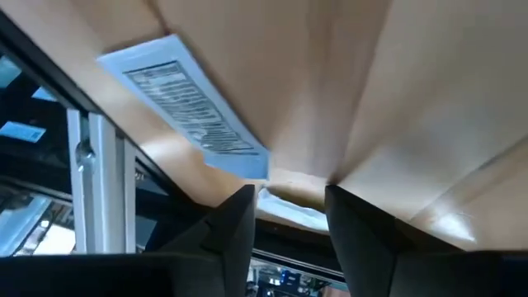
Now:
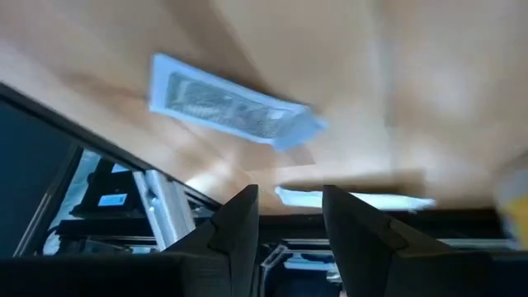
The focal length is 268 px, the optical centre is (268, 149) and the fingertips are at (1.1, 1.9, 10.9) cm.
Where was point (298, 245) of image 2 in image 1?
[258, 255]
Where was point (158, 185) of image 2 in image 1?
[100, 138]
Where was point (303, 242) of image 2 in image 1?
[261, 254]
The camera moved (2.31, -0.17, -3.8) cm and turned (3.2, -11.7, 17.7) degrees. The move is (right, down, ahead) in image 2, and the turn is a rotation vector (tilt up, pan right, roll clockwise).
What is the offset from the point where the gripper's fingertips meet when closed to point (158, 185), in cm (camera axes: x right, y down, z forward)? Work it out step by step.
In image 1: (100, 138)
Lens distortion: small
Without the rotation = (100, 138) rotated by (-3.2, 11.7, -17.7) degrees = (173, 192)
Shift in x = 173 − 158 = 15 px
Pixels from centre = 173 − 268 = -95 px
Depth = (focal length × move right − pixels from centre × move ahead) ÷ shift = (268 × 2.31 − (-95) × (-3.8)) ÷ 15 = (619.08 − 361) ÷ 15 = 258.08 ÷ 15 = 17.2 cm
Right of the camera = (x − centre x) × depth ÷ focal length = (158 − 268) × 17.2 ÷ 268 = -7.1 cm
Down from the camera = (y − centre y) × depth ÷ focal length = (185 − 149) × 17.2 ÷ 268 = 2.3 cm
Offset = (right, down, depth) − fingertips = (-7.1, 2.3, 17.2) − (1.1, 1.9, 10.9) = (-8.2, 0.4, 6.3) cm
Would closing now pinch that exact spot? no
